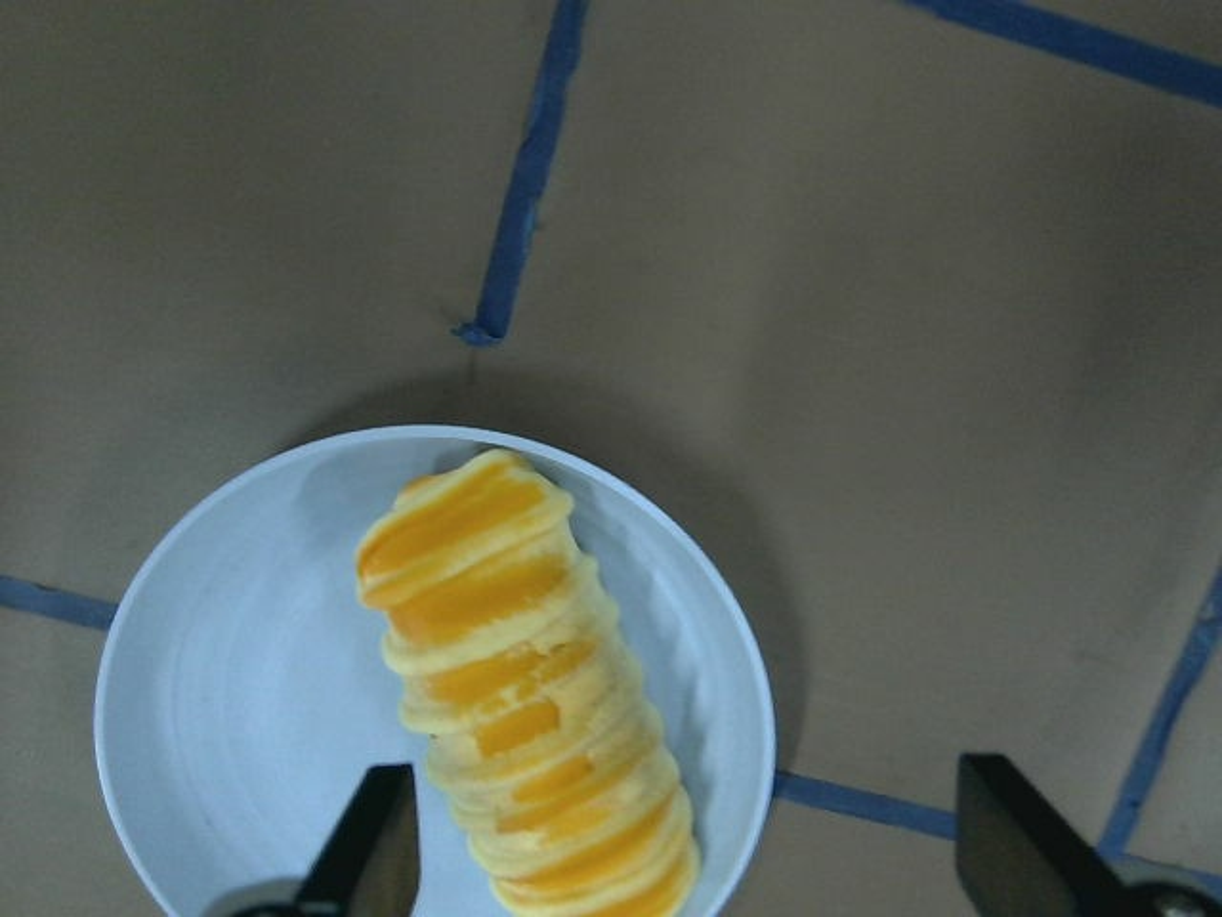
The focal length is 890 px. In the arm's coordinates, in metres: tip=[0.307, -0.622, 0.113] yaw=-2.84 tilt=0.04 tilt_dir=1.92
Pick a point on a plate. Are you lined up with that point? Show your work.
Plate: at (249, 696)
Going straight down, the gripper lands at: (653, 591)
Gap right in the image ≈ -0.129 m
Gap up in the image ≈ -0.032 m
Image right, in the arm's axes = (cos(yaw), sin(yaw)) = (cos(-2.84), sin(-2.84)) = (-0.955, -0.297)
Image up, in the arm's axes = (-sin(yaw), cos(yaw)) = (0.297, -0.955)
Move = gap right * image right + gap up * image up = -0.129 * (-0.955, -0.297) + (-0.032) * (0.297, -0.955) = (0.114, 0.069) m
Goal = tip + move = (0.307, -0.622) + (0.114, 0.069) = (0.421, -0.553) m
Distance to move = sqrt(0.114^2 + 0.069^2) = 0.133 m
Lined up (within 0.02 m)? 0.133 >= 0.02, so no
